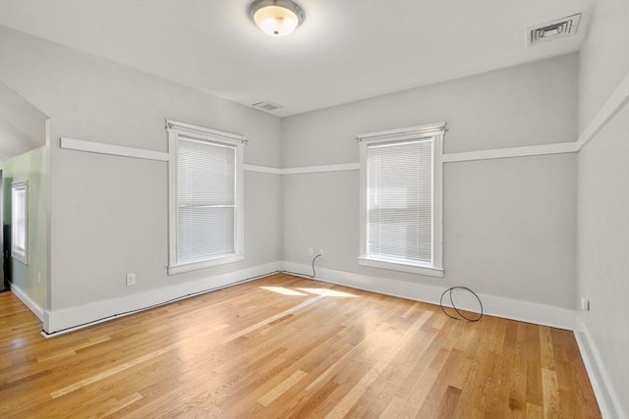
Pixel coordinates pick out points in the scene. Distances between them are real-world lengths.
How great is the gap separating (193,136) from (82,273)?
2075 mm

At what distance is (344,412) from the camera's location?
186 cm

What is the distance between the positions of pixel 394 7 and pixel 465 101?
5.87 feet

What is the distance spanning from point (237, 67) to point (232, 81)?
1.49 ft

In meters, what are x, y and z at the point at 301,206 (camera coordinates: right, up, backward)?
(-0.23, 0.05, -5.21)

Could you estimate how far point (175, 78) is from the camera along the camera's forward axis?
12.2 feet

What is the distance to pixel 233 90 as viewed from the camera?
13.5 feet

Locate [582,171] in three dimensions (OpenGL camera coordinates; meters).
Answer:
(2.51, 0.36, -2.78)

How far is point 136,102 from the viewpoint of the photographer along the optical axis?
11.5 ft

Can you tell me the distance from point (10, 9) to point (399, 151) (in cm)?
409

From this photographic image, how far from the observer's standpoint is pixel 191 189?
4125mm

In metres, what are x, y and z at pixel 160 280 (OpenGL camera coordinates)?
(-1.96, -0.90, -3.78)

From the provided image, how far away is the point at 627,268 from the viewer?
156 centimetres

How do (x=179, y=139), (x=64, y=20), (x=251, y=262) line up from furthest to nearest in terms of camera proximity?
(x=251, y=262), (x=179, y=139), (x=64, y=20)

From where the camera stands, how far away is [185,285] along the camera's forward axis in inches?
159

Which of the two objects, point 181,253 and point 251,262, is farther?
point 251,262

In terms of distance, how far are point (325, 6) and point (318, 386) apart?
287 cm

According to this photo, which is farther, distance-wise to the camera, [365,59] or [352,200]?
[352,200]

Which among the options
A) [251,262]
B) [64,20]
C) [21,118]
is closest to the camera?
[64,20]

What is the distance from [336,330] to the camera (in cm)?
306

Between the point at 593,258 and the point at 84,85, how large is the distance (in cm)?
496

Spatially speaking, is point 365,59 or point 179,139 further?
point 179,139

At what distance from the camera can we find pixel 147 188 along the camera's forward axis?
11.9ft
